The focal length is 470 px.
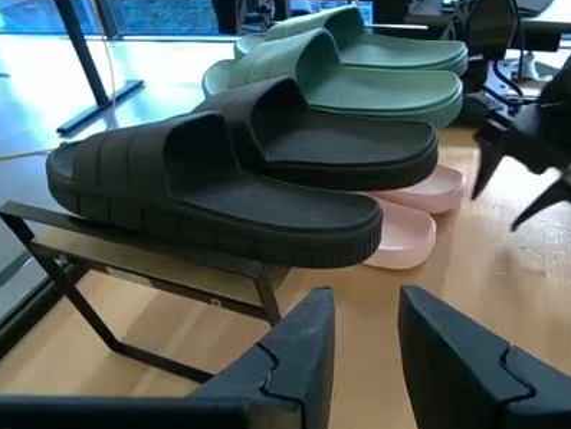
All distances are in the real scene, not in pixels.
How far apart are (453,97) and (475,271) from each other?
19.0 centimetres

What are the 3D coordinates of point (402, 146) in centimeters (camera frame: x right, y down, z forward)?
(8.7, -5.1, 34.4)

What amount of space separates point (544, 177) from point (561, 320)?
255 millimetres

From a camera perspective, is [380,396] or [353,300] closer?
[380,396]

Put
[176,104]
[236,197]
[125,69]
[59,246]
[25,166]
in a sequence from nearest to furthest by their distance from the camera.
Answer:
[236,197] → [59,246] → [25,166] → [176,104] → [125,69]

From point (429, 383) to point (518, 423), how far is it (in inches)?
1.12

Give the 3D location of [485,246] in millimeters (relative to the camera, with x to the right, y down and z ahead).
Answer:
(222, 36, 503)

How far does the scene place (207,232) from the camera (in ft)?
0.881

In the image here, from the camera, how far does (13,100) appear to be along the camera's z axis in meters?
3.507

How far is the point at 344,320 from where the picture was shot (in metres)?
0.444

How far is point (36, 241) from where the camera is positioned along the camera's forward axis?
35.0 centimetres

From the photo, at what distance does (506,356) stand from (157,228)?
0.240 metres

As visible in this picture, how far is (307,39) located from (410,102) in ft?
0.384

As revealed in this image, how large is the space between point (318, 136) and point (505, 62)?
0.613 metres

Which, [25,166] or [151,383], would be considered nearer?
[151,383]

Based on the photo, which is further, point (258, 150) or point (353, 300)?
point (353, 300)

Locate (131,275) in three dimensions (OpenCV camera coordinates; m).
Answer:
(-0.102, 0.041, 0.315)

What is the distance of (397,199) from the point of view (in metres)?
0.576

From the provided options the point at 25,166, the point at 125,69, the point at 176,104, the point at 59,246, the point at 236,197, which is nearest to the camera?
the point at 236,197

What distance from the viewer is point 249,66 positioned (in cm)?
44.7

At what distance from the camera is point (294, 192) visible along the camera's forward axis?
30.4 centimetres

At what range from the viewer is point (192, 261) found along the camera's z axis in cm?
27.2

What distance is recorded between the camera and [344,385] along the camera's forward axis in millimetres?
386
